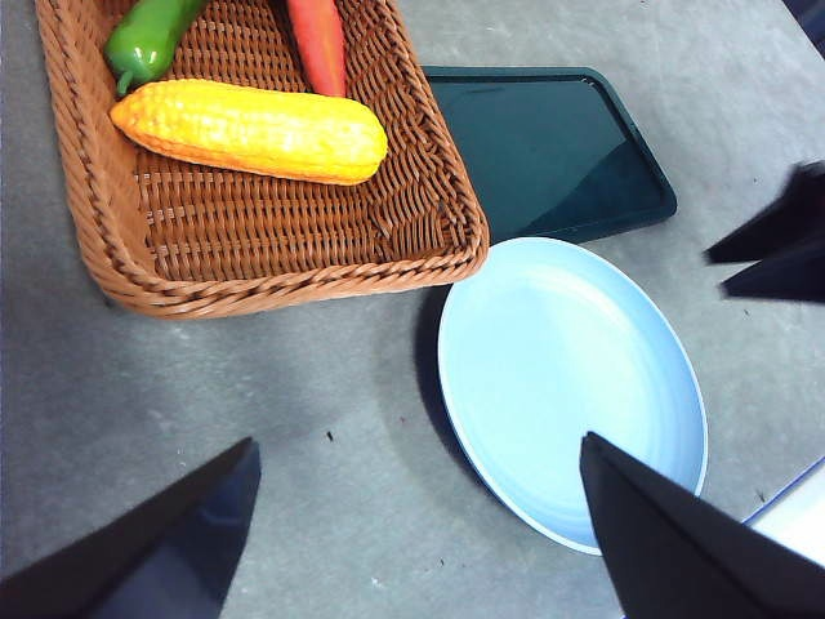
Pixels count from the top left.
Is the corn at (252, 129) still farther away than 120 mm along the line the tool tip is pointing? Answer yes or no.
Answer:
yes
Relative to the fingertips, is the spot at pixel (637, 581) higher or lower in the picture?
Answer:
lower
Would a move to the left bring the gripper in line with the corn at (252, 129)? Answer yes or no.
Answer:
yes
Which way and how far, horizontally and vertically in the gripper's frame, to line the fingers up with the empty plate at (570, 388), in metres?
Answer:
right: 0.096 m; down: 0.112 m
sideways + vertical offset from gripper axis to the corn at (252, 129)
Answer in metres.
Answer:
left: 0.087 m; up: 0.053 m
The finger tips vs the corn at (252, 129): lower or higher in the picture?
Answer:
lower
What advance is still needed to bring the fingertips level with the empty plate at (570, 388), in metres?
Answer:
0.238 m
